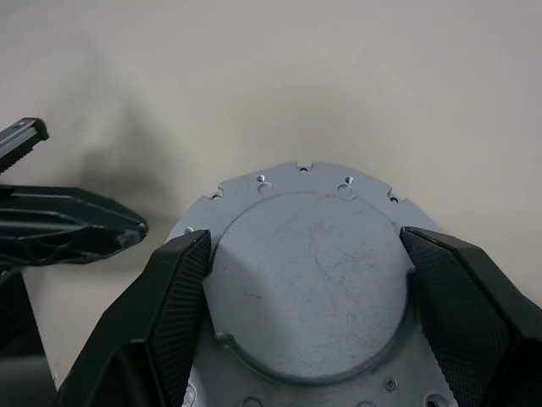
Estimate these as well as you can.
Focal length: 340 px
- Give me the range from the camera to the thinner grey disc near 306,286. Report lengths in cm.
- That's 8.8 cm.
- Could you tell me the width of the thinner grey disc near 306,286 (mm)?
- I'd put it at 52 mm.
